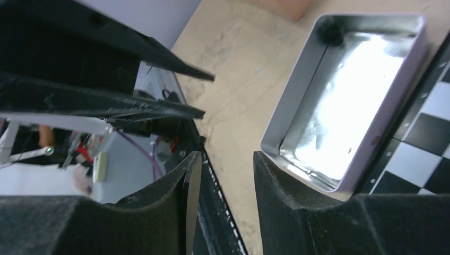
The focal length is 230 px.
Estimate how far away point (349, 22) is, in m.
0.275
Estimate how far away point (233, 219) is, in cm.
37.8
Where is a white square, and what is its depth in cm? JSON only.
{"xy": [413, 163], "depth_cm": 21.6}
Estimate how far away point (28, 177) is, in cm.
233.6
